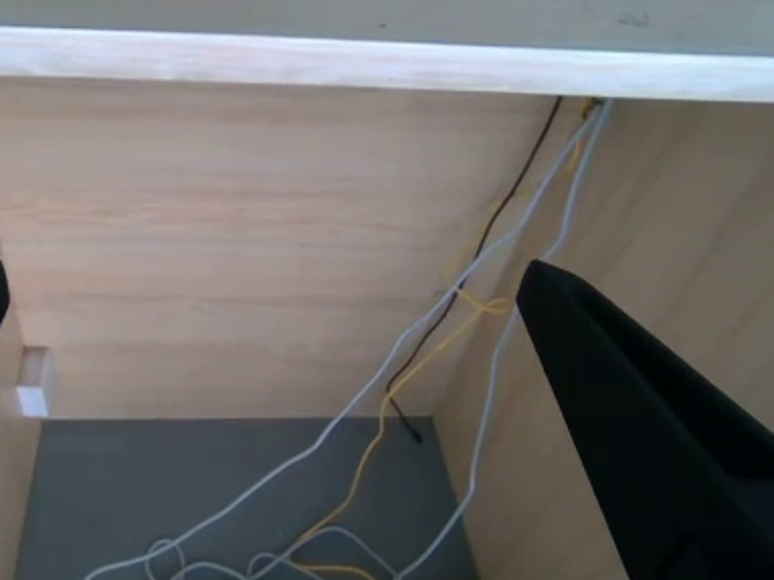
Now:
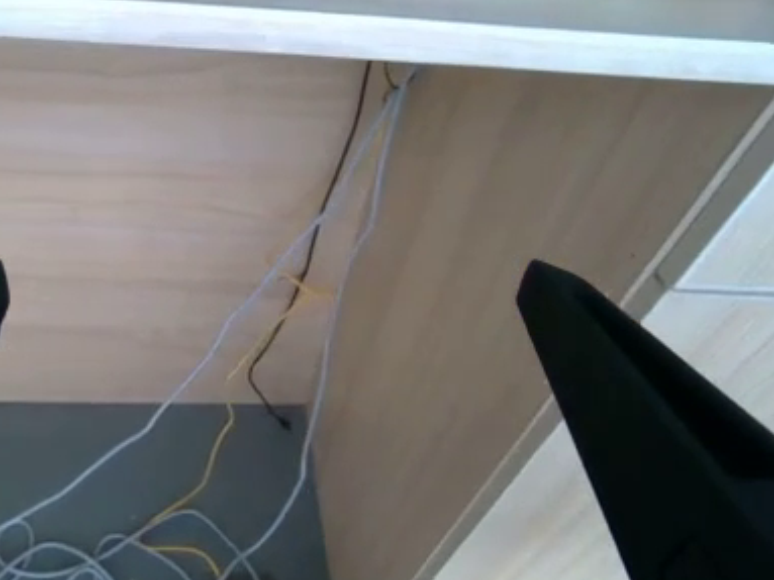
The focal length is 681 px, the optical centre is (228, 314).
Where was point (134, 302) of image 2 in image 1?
[284, 318]
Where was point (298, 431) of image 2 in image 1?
[430, 444]
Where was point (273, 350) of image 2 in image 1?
[415, 363]
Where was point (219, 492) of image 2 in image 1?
[363, 507]
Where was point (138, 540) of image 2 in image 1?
[289, 559]
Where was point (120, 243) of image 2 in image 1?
[281, 261]
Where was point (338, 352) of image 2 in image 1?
[495, 366]
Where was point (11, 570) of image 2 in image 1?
out of view
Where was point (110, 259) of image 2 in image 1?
[268, 277]
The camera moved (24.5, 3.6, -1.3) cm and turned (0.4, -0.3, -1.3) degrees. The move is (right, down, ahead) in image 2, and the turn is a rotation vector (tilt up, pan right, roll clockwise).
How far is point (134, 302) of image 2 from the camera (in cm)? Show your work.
Same point in image 1: (284, 318)
Lens distortion: small
With the camera's turn undone = (284, 318) rotated by (-0.4, 0.3, 1.3) degrees = (287, 324)
Parallax in x = 287 − 134 = 153 px
Pixels from centre = 287 − 228 = 59 px
Depth = (focal length × move right − pixels from centre × move ahead) / parallax = (681 × 24.5 − 59 × (-1.3)) / 153 = (16684.5 − (-76.7)) / 153 = 16761.2 / 153 = 109.6 cm
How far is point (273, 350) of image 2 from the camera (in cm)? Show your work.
Same point in image 1: (415, 363)
Lens distortion: small
With the camera's turn undone = (415, 363) rotated by (-0.4, 0.3, 1.3) degrees = (418, 372)
Parallax in x = 418 − 273 = 145 px
Pixels from centre = 418 − 228 = 190 px
Depth = (focal length × move right − pixels from centre × move ahead) / parallax = (681 × 24.5 − 190 × (-1.3)) / 145 = (16684.5 − (-247)) / 145 = 16931.5 / 145 = 116.8 cm
